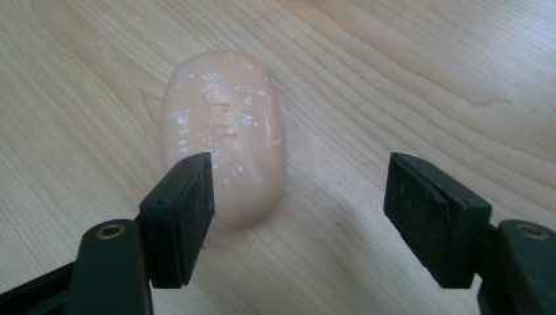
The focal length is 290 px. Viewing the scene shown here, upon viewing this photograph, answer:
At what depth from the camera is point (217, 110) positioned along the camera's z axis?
12.8 centimetres

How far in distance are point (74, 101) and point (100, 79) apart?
0.064ft

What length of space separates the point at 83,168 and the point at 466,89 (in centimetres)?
21.1

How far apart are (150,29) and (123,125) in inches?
2.64

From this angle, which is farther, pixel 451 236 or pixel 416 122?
pixel 416 122

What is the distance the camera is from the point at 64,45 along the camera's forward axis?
0.593 ft

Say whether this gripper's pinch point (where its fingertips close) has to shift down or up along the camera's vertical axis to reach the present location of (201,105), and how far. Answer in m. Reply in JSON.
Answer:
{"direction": "up", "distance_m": 0.030}

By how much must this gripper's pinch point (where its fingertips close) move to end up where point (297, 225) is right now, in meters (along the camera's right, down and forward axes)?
(0.000, 0.026, 0.024)

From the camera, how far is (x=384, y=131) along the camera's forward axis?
14.9 cm

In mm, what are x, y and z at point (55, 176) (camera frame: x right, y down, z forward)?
(-119, 10, 152)

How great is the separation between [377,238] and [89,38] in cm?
20.7

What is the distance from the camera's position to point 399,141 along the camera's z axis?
147 mm

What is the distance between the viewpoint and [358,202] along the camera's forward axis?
138mm

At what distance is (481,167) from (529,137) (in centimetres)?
3.1

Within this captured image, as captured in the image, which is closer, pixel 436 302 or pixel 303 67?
pixel 436 302

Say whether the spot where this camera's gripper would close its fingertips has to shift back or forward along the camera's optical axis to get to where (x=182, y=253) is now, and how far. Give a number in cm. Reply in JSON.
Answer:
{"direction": "back", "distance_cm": 4.4}

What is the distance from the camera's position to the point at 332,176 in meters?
0.143

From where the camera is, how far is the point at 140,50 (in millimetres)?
175

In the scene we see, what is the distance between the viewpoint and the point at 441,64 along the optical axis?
0.524ft

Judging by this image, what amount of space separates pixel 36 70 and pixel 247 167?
15.9 centimetres

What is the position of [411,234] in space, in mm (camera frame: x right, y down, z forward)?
(39, 23, 83)

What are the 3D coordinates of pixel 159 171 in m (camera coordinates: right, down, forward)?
(-0.062, 0.007, 0.149)

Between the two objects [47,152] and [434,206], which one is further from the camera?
[47,152]

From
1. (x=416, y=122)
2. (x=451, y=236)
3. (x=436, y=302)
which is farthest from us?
(x=416, y=122)

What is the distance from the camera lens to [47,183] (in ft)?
0.495

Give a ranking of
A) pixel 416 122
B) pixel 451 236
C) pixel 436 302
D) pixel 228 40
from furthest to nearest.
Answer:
1. pixel 228 40
2. pixel 416 122
3. pixel 436 302
4. pixel 451 236

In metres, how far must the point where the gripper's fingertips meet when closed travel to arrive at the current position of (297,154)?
0.036
